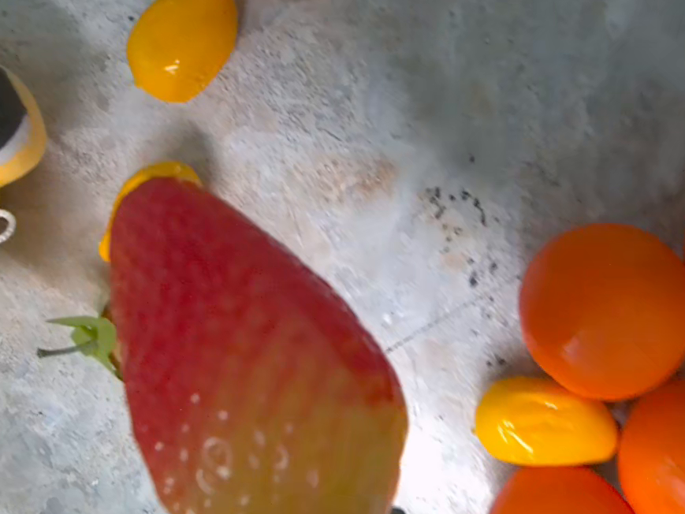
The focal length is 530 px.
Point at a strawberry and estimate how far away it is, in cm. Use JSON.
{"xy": [255, 378], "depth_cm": 6.6}
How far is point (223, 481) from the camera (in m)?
0.068
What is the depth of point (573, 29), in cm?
14.9
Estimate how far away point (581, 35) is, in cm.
14.9
